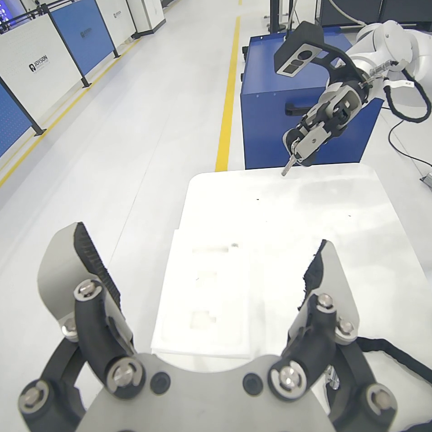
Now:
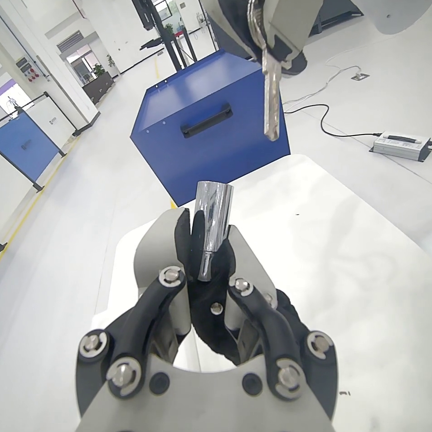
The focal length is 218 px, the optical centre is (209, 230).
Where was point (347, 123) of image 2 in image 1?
[414, 143]
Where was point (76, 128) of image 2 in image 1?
[137, 30]
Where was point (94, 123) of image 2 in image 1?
[157, 30]
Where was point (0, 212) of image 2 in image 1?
[46, 96]
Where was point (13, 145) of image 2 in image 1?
[74, 29]
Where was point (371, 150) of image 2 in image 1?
[421, 179]
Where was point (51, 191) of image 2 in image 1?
[98, 92]
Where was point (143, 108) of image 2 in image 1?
[248, 62]
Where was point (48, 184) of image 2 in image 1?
[96, 83]
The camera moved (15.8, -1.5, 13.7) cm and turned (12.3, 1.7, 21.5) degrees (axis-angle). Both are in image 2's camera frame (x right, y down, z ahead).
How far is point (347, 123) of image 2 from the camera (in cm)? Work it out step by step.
In image 1: (414, 143)
Lens distortion: too large to triangulate
Depth by eye ≈ 159.7 cm
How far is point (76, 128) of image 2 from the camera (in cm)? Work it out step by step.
In image 1: (137, 30)
Lens distortion: too large to triangulate
Depth by eye ≈ 540.6 cm
